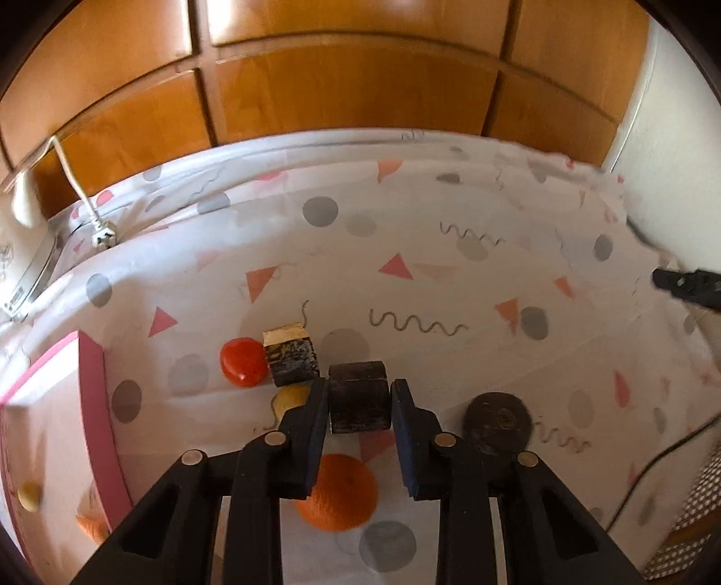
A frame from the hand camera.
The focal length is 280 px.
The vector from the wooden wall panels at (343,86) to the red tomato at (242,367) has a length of 12.8 inches.
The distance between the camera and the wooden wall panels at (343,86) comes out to 9.8 inches.
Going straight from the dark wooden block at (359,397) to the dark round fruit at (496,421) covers 3.0 inches.
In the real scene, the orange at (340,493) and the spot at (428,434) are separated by 1.9 inches, point to point.
